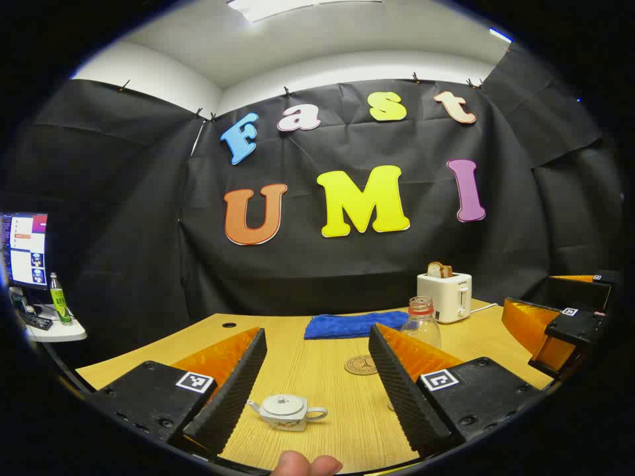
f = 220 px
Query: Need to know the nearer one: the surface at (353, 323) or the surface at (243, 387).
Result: The surface at (243, 387).
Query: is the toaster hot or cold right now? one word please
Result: unknown
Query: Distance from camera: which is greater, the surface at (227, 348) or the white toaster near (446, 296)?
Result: The white toaster near (446, 296).
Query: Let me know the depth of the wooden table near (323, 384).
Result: Roughly 11.7 inches.
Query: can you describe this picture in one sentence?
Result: a wide fisheye view of an open two-jaw gripper over a wooden table with several household items on it, in front of a black curtain with big colorful letters.
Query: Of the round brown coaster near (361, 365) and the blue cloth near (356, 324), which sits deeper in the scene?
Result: The blue cloth.
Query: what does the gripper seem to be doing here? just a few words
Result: maybe reaching for the small teapot
